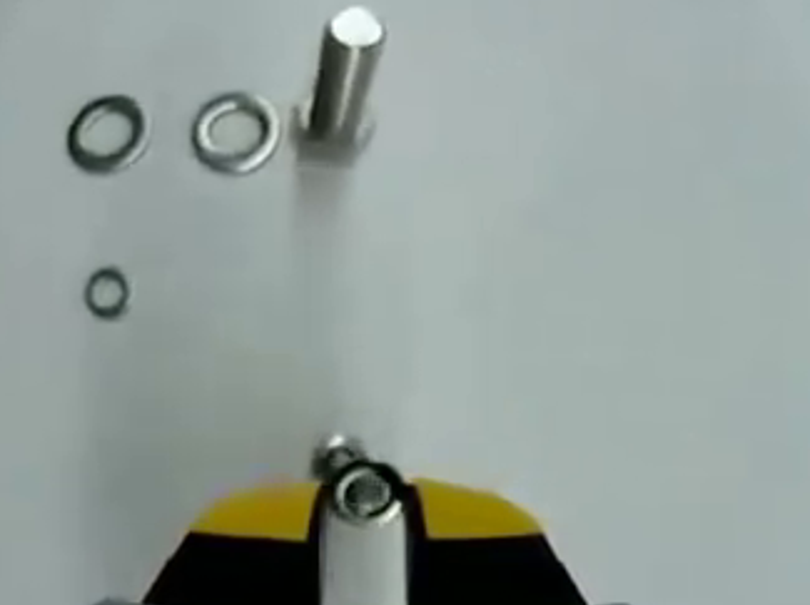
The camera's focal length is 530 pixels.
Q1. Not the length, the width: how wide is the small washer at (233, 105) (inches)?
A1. 1.4

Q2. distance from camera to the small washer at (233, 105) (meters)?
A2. 0.210

